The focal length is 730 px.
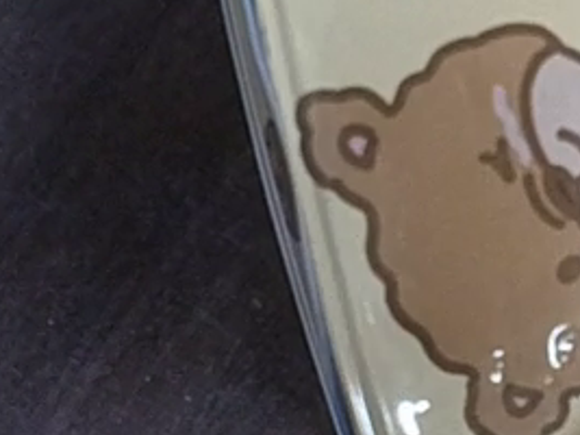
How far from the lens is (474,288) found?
0.097 meters

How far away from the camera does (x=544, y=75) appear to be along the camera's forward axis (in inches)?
3.82

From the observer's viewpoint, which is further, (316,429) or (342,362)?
(316,429)

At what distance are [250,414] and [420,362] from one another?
0.076 meters

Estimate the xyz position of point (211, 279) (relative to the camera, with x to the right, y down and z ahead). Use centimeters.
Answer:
(-1.7, 1.4, 16.1)

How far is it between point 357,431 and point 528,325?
1.11 inches

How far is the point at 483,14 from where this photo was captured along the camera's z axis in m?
0.096

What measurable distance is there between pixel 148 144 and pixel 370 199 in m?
0.075

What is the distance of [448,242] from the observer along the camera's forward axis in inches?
3.83

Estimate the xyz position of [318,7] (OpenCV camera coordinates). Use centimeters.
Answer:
(0.3, -2.8, 9.7)

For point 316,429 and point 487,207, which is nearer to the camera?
point 487,207

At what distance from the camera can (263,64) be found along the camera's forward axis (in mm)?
99

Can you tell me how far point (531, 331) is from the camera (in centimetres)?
9.8

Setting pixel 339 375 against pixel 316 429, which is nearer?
pixel 339 375

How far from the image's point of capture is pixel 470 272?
97mm

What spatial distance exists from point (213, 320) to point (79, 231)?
0.035 m

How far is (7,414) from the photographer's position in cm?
15.8

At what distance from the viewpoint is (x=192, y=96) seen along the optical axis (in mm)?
158

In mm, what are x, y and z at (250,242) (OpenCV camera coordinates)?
(-9, 5, 162)

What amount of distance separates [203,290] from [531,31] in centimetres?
9.4

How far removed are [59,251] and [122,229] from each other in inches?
0.60
